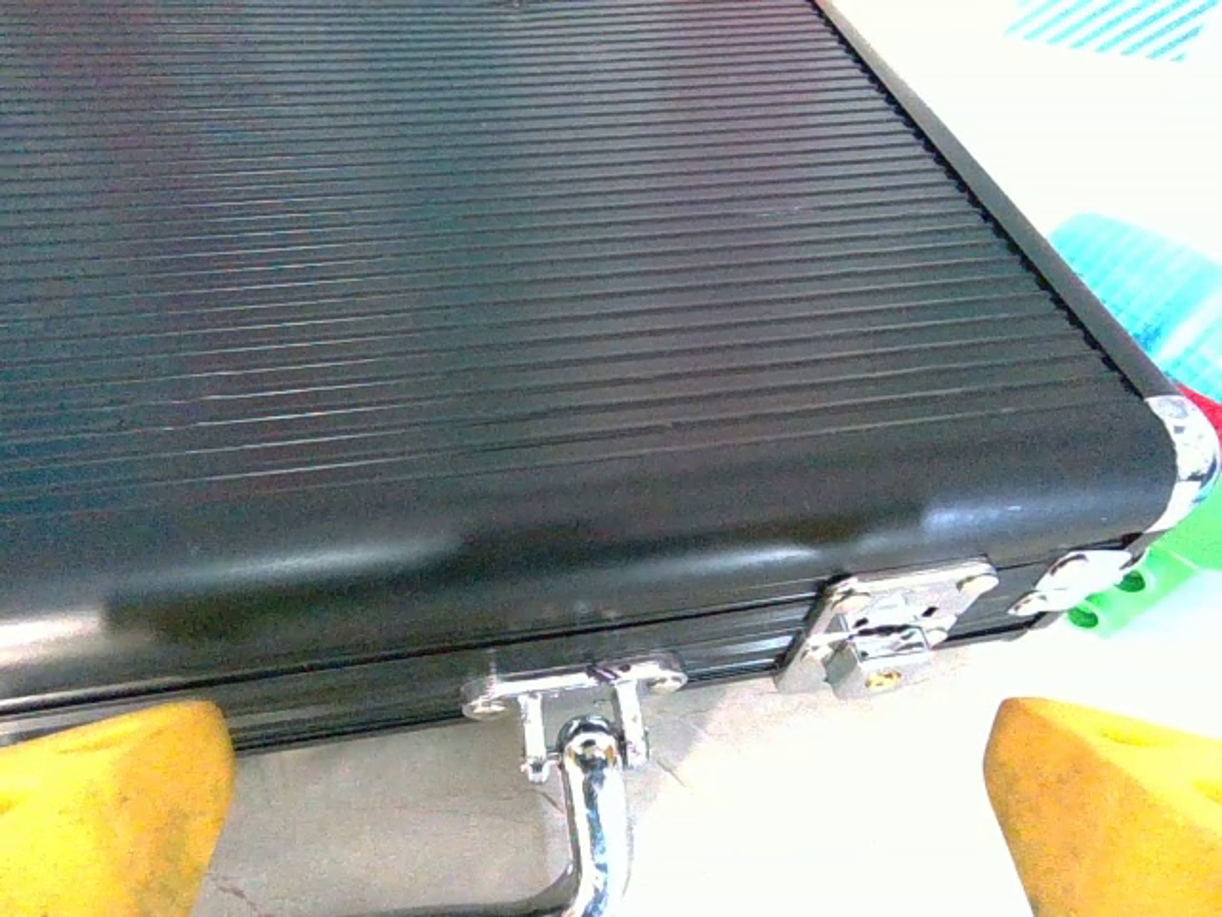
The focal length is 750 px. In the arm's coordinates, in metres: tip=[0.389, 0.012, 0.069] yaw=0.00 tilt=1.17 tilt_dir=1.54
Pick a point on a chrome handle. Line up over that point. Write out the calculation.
Chrome handle: pixel (592, 803)
Going straight down, the gripper lands at: (593, 808)
Error right in the picture ≈ 0.000 m
Error up in the picture ≈ 0.000 m
Picture right, in the arm's axes = (cos(yaw), sin(yaw)) = (cos(0.00), sin(0.00)) = (1.000, 0.000)
Picture up, in the arm's axes = (-sin(yaw), cos(yaw)) = (0.000, 1.000)
Move = error right × picture right + error up × picture up = 0.000 × (1.000, 0.000) + 0.000 × (0.000, 1.000) = (0.000, 0.000) m
Goal = tip + move = (0.389, 0.012) + (0.000, 0.000) = (0.389, 0.012) m
Distance to move = √(0.000² + 0.000²) = 0.000 m
Lined up to begin with (within 0.02 m)? 0.000 < 0.02, so yes
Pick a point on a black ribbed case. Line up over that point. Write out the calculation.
Black ribbed case: pixel (535, 306)
Going straight down, the gripper lands at: (593, 808)
Error right in the picture ≈ -0.012 m
Error up in the picture ≈ 0.065 m
Picture right, in the arm's axes = (cos(yaw), sin(yaw)) = (cos(0.00), sin(0.00)) = (1.000, 0.000)
Picture up, in the arm's axes = (-sin(yaw), cos(yaw)) = (0.000, 1.000)
Move = error right × picture right + error up × picture up = -0.012 × (1.000, 0.000) + 0.065 × (0.000, 1.000) = (-0.012, 0.065) m
Goal = tip + move = (0.389, 0.012) + (-0.012, 0.065) = (0.377, 0.077) m
Distance to move = √((-0.012)² + 0.065²) = 0.066 m
Lined up to begin with (within 0.02 m)? 0.066 ≥ 0.02, so no
